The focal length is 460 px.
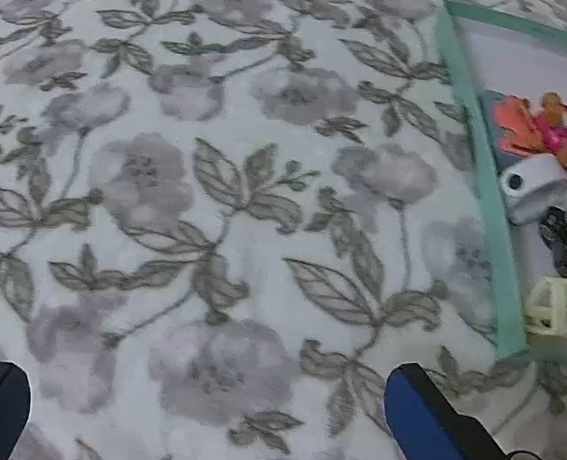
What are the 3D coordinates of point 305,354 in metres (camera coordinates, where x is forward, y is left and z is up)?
(0.238, -0.013, -0.065)

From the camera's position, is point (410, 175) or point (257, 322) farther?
point (410, 175)

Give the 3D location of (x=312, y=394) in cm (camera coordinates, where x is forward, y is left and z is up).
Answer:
(22.8, -1.7, -8.4)

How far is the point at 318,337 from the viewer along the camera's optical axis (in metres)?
0.243

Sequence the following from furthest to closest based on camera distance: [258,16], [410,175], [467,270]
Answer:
[258,16] > [410,175] > [467,270]

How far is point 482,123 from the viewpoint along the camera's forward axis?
0.930 ft

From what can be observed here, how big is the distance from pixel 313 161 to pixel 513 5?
0.328m

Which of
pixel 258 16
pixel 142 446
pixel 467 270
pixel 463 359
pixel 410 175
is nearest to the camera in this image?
pixel 142 446

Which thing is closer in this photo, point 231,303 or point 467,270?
point 231,303

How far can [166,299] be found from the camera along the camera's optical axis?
245mm

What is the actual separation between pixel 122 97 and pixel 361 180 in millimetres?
178

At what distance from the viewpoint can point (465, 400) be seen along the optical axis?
0.762 ft

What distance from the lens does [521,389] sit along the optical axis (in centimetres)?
23.7

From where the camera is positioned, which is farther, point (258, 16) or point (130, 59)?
point (258, 16)

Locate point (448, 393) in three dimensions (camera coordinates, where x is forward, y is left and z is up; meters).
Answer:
(0.233, -0.094, -0.088)

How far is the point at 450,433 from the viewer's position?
0.282 ft

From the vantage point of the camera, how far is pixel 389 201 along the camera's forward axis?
0.286 meters

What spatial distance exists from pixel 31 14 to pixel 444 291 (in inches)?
16.49

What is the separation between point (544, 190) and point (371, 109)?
0.133m

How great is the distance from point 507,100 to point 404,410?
0.920 feet

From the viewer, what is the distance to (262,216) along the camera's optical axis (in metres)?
0.274

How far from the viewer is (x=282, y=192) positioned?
0.282 meters

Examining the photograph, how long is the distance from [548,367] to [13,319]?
32.3 centimetres
